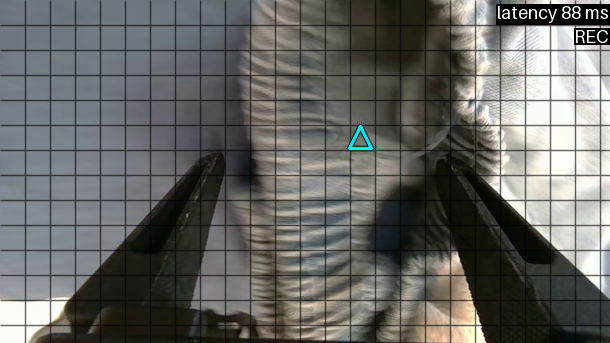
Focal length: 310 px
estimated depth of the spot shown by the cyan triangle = 133 millimetres
